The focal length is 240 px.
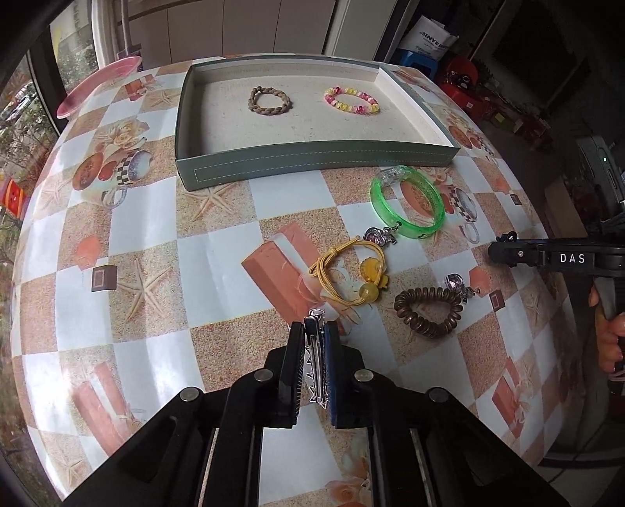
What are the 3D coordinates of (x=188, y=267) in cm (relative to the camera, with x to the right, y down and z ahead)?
(-8.7, 0.1, 14.8)

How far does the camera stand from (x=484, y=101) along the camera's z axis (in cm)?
130.9

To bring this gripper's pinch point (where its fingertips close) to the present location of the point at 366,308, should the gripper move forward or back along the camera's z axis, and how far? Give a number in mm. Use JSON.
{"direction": "forward", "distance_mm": 33}

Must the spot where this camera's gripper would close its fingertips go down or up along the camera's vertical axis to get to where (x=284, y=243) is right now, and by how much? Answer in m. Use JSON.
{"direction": "up", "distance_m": 0.051}

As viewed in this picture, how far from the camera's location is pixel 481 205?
239 mm

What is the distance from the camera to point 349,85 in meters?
0.279

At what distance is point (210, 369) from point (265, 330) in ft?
0.145

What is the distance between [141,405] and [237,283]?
11.1cm

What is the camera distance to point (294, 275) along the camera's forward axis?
16.2cm

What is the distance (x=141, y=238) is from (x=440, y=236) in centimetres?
25.5

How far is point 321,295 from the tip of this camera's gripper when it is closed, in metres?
0.034

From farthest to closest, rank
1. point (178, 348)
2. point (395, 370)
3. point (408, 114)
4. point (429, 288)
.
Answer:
1. point (408, 114)
2. point (429, 288)
3. point (395, 370)
4. point (178, 348)

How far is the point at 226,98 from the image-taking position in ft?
0.724

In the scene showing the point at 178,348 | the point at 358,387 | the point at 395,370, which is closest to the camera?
the point at 358,387

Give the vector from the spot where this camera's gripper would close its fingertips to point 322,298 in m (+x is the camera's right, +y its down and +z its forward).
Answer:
(0.005, -0.013, 0.029)

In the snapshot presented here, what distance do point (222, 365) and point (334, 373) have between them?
88mm

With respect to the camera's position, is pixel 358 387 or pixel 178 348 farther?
pixel 178 348

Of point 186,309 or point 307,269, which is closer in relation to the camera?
point 186,309

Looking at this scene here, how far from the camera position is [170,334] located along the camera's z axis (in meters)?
0.130

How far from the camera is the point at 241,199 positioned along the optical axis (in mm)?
176

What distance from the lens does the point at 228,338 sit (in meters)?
0.139

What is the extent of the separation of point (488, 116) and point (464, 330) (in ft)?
9.212

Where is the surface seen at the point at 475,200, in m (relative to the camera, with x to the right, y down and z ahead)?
(0.197, -0.081, 0.239)

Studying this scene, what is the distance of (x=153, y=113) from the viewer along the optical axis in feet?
0.645

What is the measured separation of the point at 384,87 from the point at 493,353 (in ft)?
1.269

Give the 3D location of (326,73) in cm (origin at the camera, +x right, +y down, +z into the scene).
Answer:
(1.7, -29.1, 27.6)

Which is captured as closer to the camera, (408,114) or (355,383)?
(355,383)
